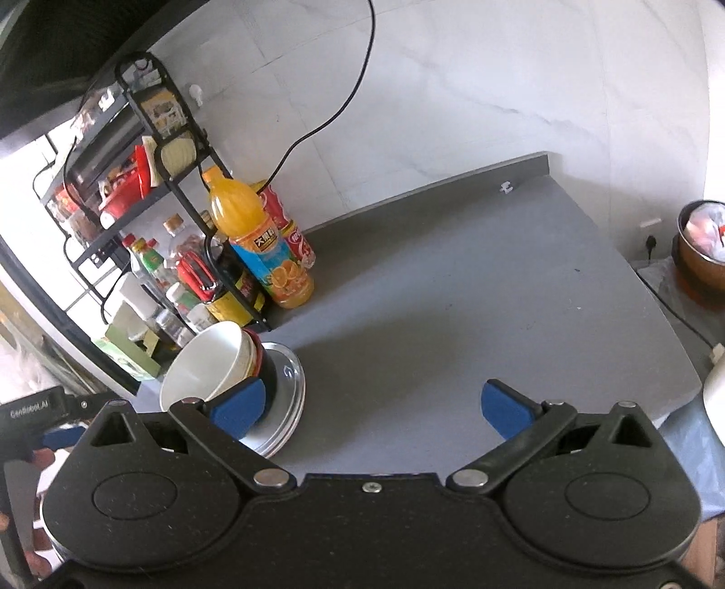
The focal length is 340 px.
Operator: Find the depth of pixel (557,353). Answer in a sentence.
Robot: That's 13.8 in.
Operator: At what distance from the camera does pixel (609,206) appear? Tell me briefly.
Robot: 25.6 in or so.
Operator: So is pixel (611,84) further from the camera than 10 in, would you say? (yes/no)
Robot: Yes
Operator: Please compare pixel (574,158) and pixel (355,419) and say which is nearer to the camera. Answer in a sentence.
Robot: It looks like pixel (355,419) is nearer.
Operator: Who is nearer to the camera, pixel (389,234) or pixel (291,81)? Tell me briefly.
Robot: Pixel (291,81), I think.
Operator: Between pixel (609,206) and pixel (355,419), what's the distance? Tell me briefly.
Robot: roughly 29.5 in
